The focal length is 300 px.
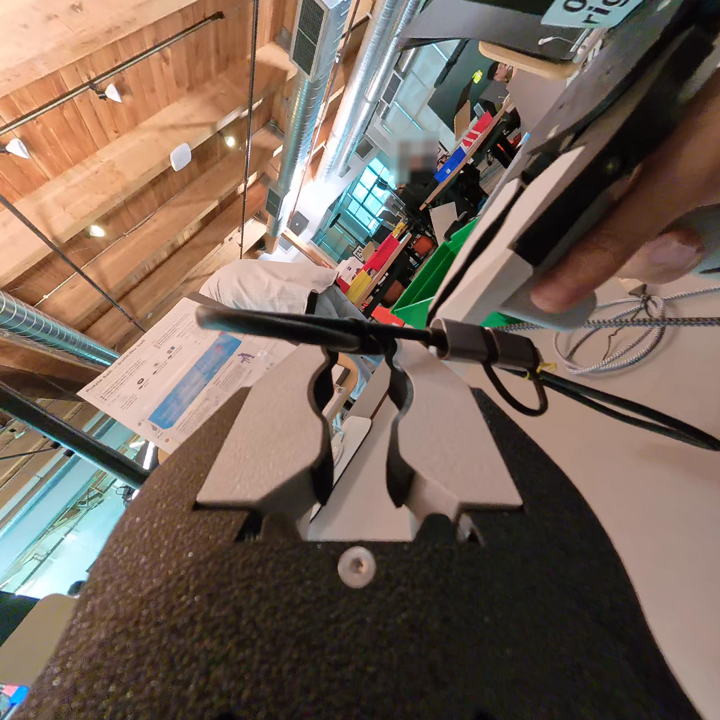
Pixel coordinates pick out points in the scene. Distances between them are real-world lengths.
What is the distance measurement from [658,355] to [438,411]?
0.257 m

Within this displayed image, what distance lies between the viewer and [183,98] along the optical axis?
10.605 feet

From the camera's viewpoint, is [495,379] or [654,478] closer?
[495,379]

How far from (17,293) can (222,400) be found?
14.128ft

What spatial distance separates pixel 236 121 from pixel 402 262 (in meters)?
3.690

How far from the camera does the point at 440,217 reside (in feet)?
11.022

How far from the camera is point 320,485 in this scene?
72mm

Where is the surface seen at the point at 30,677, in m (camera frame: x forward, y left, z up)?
(1.281, 1.397, -1.347)

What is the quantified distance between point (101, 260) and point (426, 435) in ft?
16.642

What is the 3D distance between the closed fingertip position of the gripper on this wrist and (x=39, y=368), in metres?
4.768

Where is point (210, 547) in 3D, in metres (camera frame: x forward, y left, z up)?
(0.056, 0.028, -0.035)

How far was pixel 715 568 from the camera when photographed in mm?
146

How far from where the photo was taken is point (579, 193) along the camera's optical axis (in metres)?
0.105

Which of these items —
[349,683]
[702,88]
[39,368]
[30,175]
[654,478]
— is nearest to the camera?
[349,683]

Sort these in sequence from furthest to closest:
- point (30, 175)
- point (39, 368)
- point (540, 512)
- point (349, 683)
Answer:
point (39, 368), point (30, 175), point (540, 512), point (349, 683)

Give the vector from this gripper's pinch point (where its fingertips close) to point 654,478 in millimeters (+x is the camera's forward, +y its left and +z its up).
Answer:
(35, -183, -88)

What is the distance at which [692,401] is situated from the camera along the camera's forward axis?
198 mm

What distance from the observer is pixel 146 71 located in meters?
2.730

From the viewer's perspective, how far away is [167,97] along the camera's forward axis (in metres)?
3.089

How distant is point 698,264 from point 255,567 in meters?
0.192

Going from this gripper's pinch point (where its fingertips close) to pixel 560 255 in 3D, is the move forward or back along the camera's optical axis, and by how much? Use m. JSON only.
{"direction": "back", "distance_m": 0.027}

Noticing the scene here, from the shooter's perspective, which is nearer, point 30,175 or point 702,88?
point 702,88

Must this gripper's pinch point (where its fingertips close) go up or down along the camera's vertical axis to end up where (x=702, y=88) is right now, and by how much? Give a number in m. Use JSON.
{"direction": "up", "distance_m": 0.076}

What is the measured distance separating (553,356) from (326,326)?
1.037 feet

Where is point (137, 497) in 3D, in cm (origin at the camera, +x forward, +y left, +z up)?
(6.4, 4.7, -2.9)

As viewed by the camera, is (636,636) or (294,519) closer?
(636,636)

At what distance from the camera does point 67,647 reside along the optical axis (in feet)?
0.147
